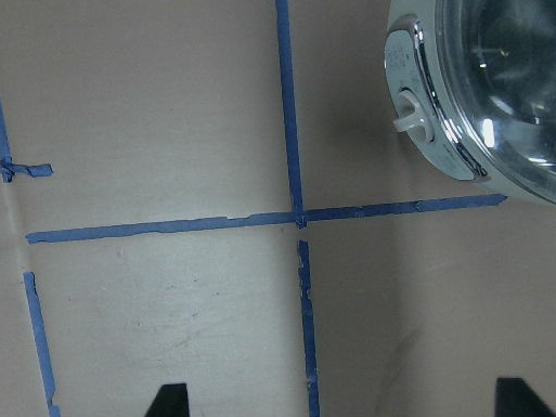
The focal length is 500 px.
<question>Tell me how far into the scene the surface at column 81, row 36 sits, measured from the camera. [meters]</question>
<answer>0.41m.</answer>
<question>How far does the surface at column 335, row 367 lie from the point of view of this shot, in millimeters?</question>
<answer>I'd estimate 463mm.</answer>
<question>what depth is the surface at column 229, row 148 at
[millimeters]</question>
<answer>I'd estimate 425mm.</answer>
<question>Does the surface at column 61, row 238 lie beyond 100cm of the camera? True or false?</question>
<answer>false</answer>
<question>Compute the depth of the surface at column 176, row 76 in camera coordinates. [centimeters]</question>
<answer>About 41cm from the camera.</answer>
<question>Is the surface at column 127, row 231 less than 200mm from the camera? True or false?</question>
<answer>false</answer>
